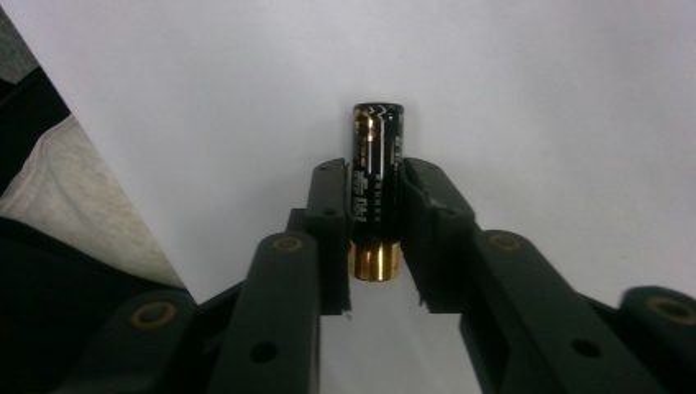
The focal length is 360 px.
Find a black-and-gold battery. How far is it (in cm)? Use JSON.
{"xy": [376, 191], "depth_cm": 9.0}
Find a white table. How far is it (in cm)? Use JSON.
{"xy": [532, 99], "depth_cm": 10.3}
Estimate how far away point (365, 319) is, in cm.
11.8
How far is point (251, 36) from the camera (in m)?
0.106
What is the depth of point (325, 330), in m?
0.120
